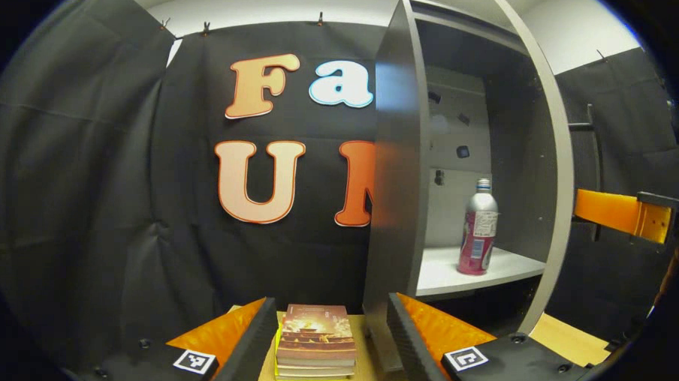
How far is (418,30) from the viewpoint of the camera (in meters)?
0.407

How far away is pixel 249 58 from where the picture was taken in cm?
78.2

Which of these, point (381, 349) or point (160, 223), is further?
point (160, 223)

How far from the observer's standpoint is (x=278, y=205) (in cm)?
76.2

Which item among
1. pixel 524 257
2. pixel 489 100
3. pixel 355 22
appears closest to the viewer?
pixel 524 257

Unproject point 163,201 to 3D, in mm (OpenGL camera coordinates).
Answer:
(-622, -43, -686)

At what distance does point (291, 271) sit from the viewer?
0.757 metres

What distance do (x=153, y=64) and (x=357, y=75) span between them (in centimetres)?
84.8

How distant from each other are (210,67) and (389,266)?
1021 mm

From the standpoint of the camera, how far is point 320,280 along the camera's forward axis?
2.506 ft

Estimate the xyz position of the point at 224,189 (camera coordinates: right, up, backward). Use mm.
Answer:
(-389, 5, -753)

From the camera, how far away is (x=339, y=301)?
76.9 cm

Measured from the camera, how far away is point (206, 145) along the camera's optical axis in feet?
2.500

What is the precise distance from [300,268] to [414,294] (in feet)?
1.697

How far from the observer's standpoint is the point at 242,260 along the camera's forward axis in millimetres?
767

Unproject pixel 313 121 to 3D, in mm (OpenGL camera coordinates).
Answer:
(-87, 267, -786)

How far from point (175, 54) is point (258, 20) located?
418 millimetres

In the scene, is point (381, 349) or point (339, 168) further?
point (339, 168)

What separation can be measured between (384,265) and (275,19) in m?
1.176

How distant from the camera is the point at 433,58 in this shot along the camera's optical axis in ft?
1.858

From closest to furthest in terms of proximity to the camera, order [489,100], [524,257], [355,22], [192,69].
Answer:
[524,257], [489,100], [192,69], [355,22]

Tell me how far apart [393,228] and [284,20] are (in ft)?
3.535

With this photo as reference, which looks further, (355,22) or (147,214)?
(355,22)
